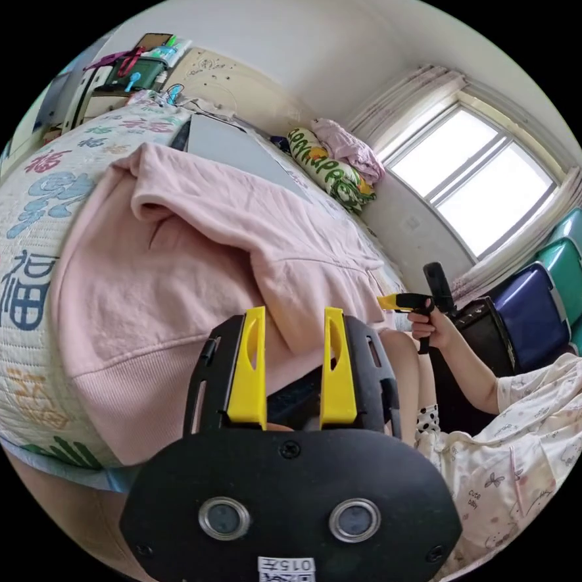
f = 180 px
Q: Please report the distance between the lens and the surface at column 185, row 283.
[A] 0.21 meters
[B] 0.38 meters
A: A
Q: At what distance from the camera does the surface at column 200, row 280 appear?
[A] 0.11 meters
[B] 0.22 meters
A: B
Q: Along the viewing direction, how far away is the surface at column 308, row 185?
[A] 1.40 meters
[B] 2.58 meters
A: A
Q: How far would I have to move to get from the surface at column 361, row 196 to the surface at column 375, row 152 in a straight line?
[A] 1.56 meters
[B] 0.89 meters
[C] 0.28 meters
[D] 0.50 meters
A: B
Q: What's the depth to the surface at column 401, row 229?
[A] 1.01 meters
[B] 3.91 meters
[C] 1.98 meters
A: C
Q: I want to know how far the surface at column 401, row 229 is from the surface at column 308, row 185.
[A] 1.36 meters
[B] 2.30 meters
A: A
